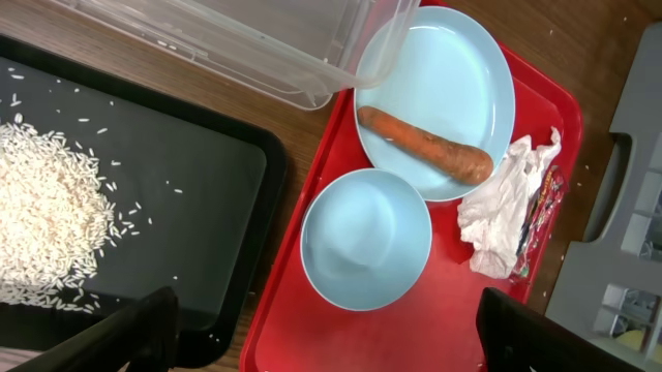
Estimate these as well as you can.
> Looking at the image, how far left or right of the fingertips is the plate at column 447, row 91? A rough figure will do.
12 cm to the right to line up with the plate at column 447, row 91.
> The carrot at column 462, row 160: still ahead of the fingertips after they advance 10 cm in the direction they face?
Yep.
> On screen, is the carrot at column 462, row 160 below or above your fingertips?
The carrot at column 462, row 160 appears above the fingertips in the image.
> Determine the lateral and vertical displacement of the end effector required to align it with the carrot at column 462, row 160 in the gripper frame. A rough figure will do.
The sideways and vertical offset from the gripper's axis to the carrot at column 462, row 160 is 12 cm to the right and 4 cm down.
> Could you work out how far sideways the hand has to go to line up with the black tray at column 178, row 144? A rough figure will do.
For the black tray: 12 cm to the left.
